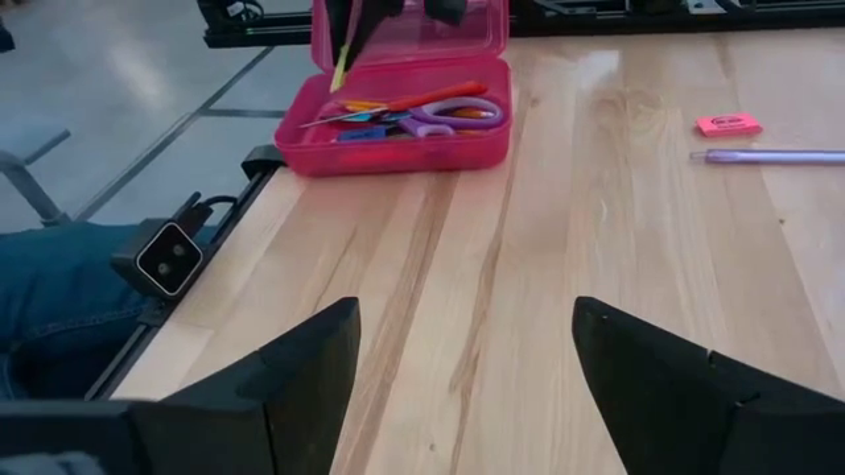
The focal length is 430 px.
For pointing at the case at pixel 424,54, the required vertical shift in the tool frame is up.
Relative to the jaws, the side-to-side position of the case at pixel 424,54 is 0.4 inches to the left.
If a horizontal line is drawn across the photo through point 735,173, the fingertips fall below it.
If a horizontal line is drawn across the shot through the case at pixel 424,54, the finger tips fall below it.
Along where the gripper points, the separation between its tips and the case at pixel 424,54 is 16.3 inches.
